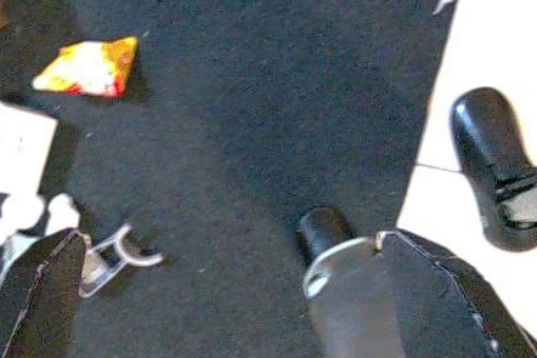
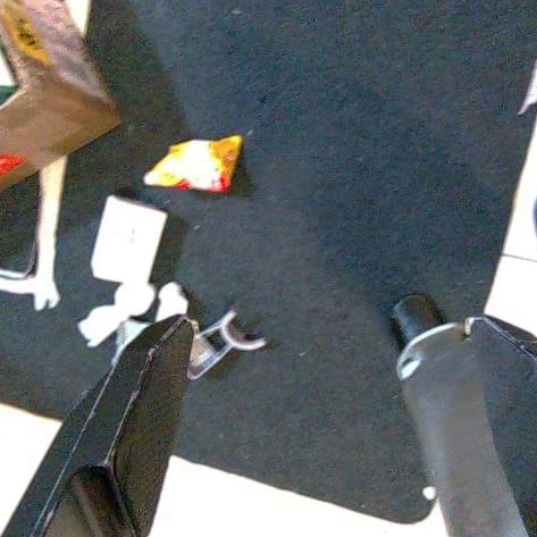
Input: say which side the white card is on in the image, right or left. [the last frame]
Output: left
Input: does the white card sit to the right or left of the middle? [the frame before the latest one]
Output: left
